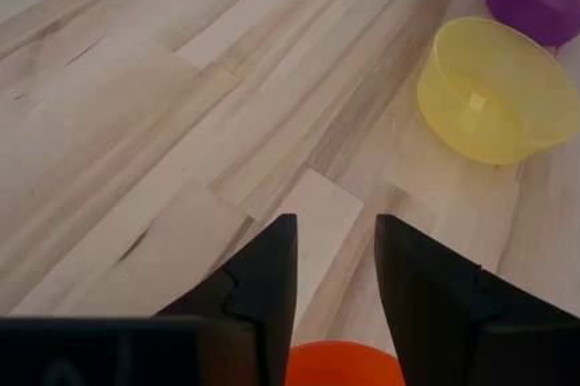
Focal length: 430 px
1. If the purple bowl at pixel <549, 0> were pushed to the left in the image, would it end up nearer the photo's centre?
yes
2. Is the purple bowl at pixel <549, 0> farther from the left or right edge of the photo?
left
